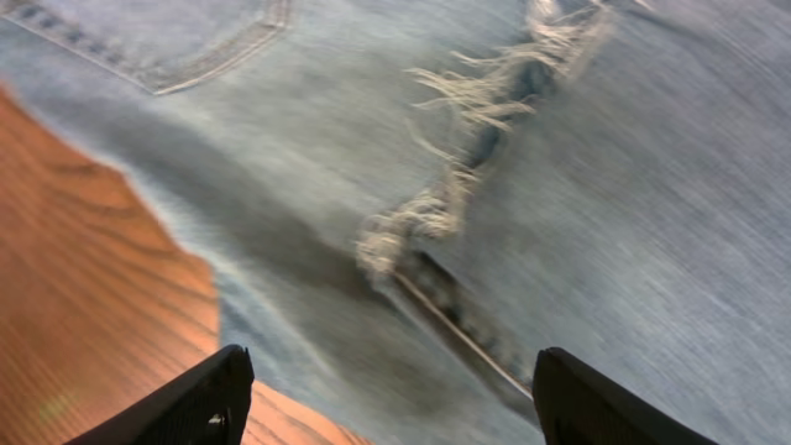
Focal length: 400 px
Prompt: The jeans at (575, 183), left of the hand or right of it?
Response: Should be right.

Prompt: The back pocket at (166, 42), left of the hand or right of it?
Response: Should be left.

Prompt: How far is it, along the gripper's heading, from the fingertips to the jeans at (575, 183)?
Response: I'd say 7.8 centimetres.

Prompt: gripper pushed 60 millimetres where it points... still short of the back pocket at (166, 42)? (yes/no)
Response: yes

